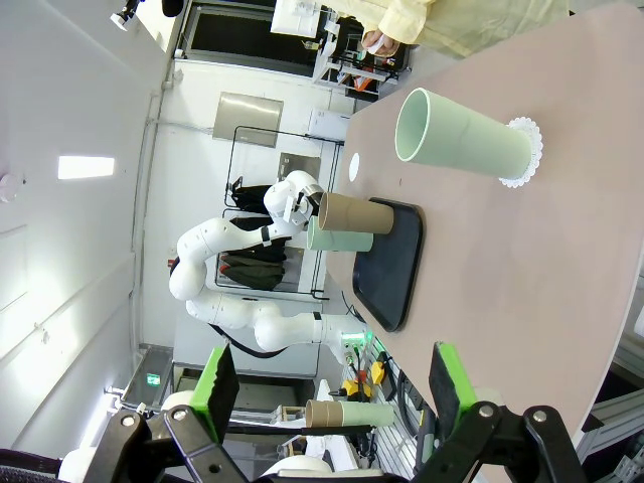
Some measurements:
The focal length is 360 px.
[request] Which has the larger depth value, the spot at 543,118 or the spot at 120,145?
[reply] spot at 120,145
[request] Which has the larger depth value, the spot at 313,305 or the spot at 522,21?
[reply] spot at 313,305
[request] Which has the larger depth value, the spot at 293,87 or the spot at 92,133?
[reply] spot at 293,87
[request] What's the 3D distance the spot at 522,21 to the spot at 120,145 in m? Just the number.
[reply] 3.61
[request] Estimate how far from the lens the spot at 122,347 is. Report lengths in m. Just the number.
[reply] 3.93
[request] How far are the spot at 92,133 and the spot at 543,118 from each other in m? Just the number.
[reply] 3.14
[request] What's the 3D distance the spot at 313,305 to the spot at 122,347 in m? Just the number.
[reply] 2.57
